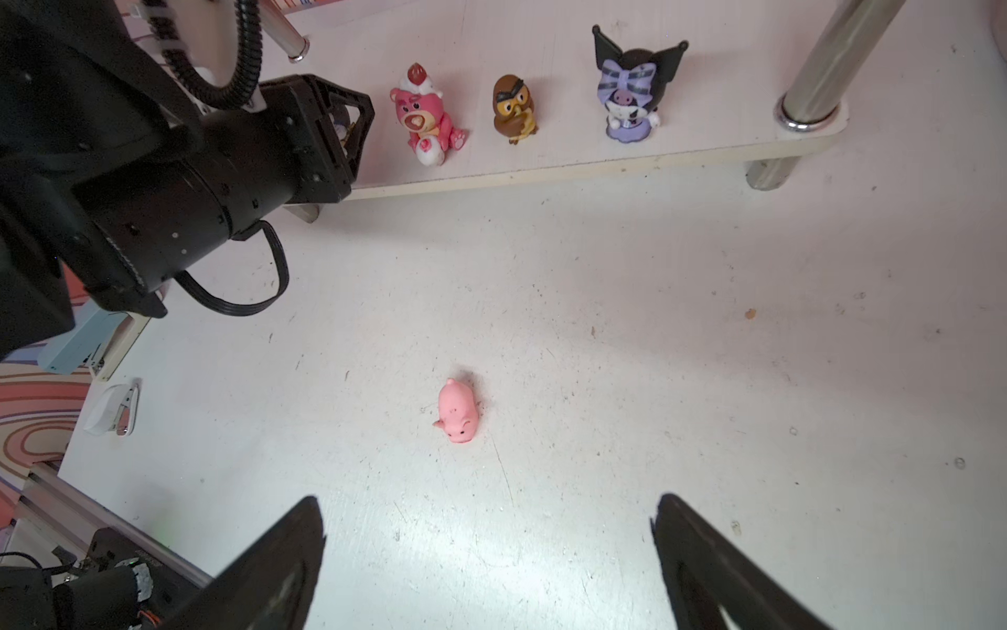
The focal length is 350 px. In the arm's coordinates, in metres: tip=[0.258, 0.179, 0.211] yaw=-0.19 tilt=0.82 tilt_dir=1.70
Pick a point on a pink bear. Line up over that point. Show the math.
Pink bear: at (423, 116)
Spot straight below the gripper: (569, 462)
Gap right in the image ≈ -0.083 m
Gap up in the image ≈ 0.236 m
Image right, in the arm's axes = (cos(yaw), sin(yaw)) = (cos(-0.19), sin(-0.19)) = (0.982, -0.189)
Image up, in the arm's axes = (-sin(yaw), cos(yaw)) = (0.189, 0.982)
Move = gap right · image right + gap up · image up = -0.083 · (0.982, -0.189) + 0.236 · (0.189, 0.982) = (-0.037, 0.247) m
Target = tip + move = (0.258, 0.179) + (-0.037, 0.247) = (0.221, 0.426) m
Length of the move = √((-0.037)² + 0.247²) = 0.250 m
Already lined up (within 0.02 m)? 0.250 ≥ 0.02, so no
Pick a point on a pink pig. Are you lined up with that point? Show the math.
Pink pig: at (457, 413)
Spot straight below the gripper: (569, 462)
Gap right in the image ≈ -0.086 m
Gap up in the image ≈ 0.035 m
Image right, in the arm's axes = (cos(yaw), sin(yaw)) = (cos(-0.19), sin(-0.19)) = (0.982, -0.189)
Image up, in the arm's axes = (-sin(yaw), cos(yaw)) = (0.189, 0.982)
Move = gap right · image right + gap up · image up = -0.086 · (0.982, -0.189) + 0.035 · (0.189, 0.982) = (-0.078, 0.051) m
Target = tip + move = (0.258, 0.179) + (-0.078, 0.051) = (0.180, 0.230) m
Length of the move = √((-0.078)² + 0.051²) = 0.093 m
Lined up (within 0.02 m)? 0.093 ≥ 0.02, so no
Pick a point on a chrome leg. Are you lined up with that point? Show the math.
Chrome leg: at (827, 72)
Spot straight below the gripper: (569, 462)
Gap right in the image ≈ 0.159 m
Gap up in the image ≈ 0.192 m
Image right, in the arm's axes = (cos(yaw), sin(yaw)) = (cos(-0.19), sin(-0.19)) = (0.982, -0.189)
Image up, in the arm's axes = (-sin(yaw), cos(yaw)) = (0.189, 0.982)
Move = gap right · image right + gap up · image up = 0.159 · (0.982, -0.189) + 0.192 · (0.189, 0.982) = (0.192, 0.158) m
Target = tip + move = (0.258, 0.179) + (0.192, 0.158) = (0.450, 0.337) m
Length of the move = √(0.192² + 0.158²) = 0.249 m
Lined up (within 0.02 m)? 0.249 ≥ 0.02, so no
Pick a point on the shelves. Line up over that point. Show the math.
Shelves: at (709, 124)
Spot straight below the gripper: (569, 462)
Gap right in the image ≈ 0.113 m
Gap up in the image ≈ 0.207 m
Image right, in the arm's axes = (cos(yaw), sin(yaw)) = (cos(-0.19), sin(-0.19)) = (0.982, -0.189)
Image up, in the arm's axes = (-sin(yaw), cos(yaw)) = (0.189, 0.982)
Move = gap right · image right + gap up · image up = 0.113 · (0.982, -0.189) + 0.207 · (0.189, 0.982) = (0.150, 0.182) m
Target = tip + move = (0.258, 0.179) + (0.150, 0.182) = (0.408, 0.361) m
Length of the move = √(0.150² + 0.182²) = 0.236 m
Already lined up (within 0.02 m)? 0.236 ≥ 0.02, so no
